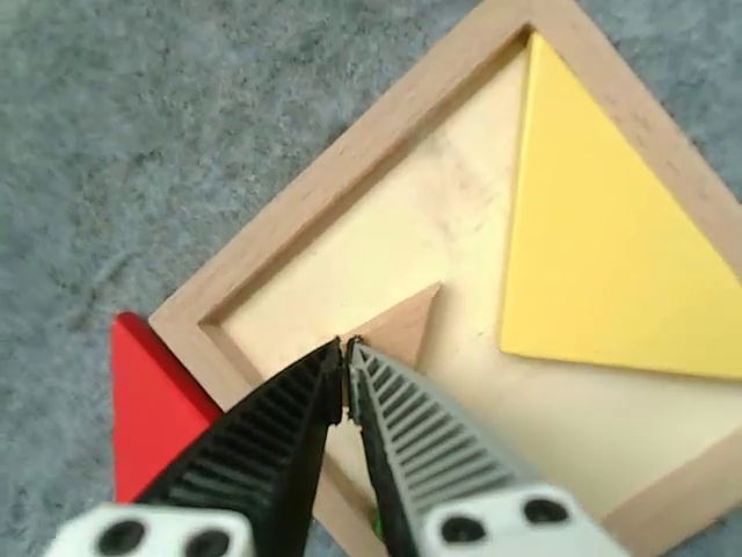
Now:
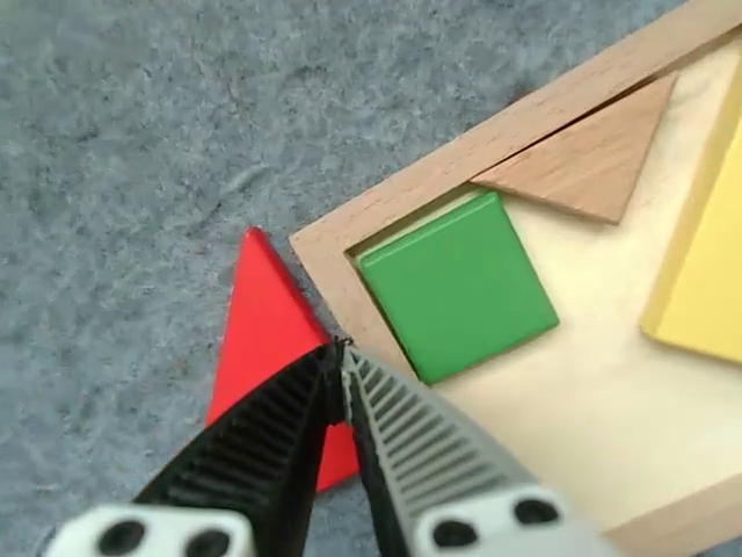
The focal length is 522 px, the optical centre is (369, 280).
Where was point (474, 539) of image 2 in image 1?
on the gripper
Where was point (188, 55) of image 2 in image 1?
[40, 163]
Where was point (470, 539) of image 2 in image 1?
on the gripper
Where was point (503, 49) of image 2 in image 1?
[315, 103]
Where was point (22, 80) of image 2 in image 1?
out of view
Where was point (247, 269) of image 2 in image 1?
[120, 354]
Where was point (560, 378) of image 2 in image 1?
hidden
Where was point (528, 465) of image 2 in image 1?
hidden
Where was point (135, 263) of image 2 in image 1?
[33, 364]
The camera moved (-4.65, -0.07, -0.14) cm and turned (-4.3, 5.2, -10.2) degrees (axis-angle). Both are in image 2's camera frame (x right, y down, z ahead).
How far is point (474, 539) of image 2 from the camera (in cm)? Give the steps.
In image 1: it moves with the camera, so can't triangulate
Depth ≈ 7.2 cm
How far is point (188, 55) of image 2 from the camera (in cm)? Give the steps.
In image 1: (40, 163)
Lens distortion: small
Corrected for the turn = (40, 163) rotated by (4.3, -5.2, 10.2) degrees = (-7, 46)
Parallax in x = -7 - 188 = -195 px
Pixels from centre = -7 - 369 = -376 px
Depth = (focal length · move right - pixels from centre · move ahead) / parallax = (522 · (-4.65) - (-376) · (-0.14)) / (-195) = (-2427.3 - 52.64) / (-195) = -2479.94 / (-195) = 12.7 cm
